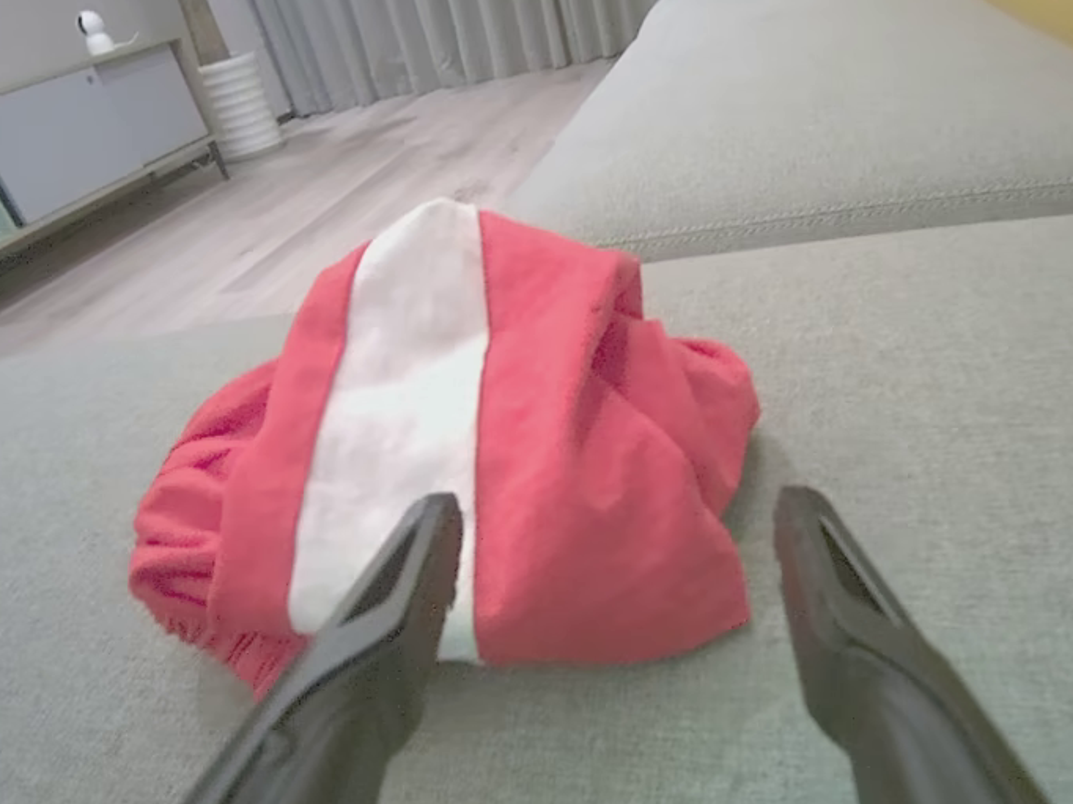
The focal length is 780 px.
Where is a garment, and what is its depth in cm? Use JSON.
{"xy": [475, 379], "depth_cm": 19.1}
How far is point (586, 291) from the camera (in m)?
0.192
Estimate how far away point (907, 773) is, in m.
0.069
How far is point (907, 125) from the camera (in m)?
0.578
